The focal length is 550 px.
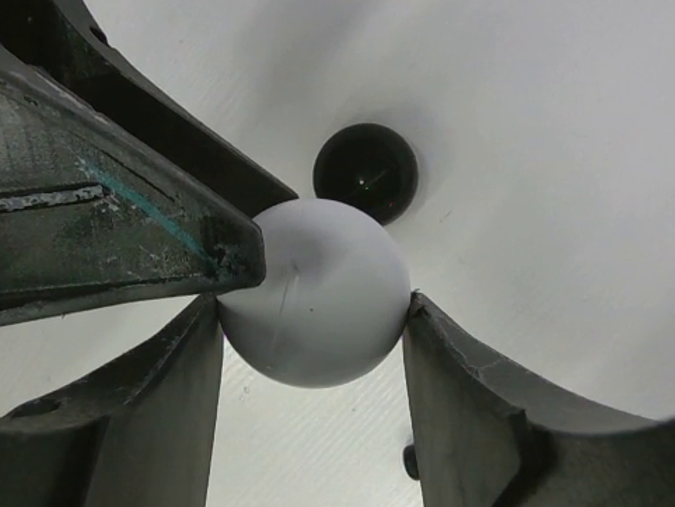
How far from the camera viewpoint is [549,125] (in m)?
0.242

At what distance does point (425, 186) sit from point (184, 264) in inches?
6.61

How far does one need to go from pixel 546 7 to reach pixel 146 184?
21.2 cm

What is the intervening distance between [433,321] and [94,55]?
0.356 feet

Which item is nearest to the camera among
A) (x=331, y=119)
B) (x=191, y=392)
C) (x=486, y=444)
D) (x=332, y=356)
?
(x=486, y=444)

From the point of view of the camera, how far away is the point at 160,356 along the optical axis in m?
0.096

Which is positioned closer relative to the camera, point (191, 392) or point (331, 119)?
point (191, 392)

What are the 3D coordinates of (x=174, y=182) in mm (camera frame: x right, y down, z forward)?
(-32, -14, 105)

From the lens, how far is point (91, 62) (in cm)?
13.9

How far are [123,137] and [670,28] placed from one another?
23.0 centimetres

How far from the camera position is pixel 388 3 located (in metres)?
0.262

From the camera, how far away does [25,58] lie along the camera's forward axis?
0.140 metres

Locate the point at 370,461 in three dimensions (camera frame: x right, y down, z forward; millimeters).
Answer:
(16, 100, 265)

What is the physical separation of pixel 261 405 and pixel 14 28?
203mm

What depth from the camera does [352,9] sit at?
0.267 meters

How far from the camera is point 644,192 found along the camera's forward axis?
0.758ft

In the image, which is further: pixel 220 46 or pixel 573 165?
pixel 220 46

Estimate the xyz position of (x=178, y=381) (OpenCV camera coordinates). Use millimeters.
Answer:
(-27, 22, 93)

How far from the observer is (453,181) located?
9.98 inches

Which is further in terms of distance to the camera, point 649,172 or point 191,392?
point 649,172

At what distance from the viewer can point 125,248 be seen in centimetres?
10.9

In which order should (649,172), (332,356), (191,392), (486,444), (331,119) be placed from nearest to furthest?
(486,444)
(191,392)
(332,356)
(649,172)
(331,119)

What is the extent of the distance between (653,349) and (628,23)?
0.138 m
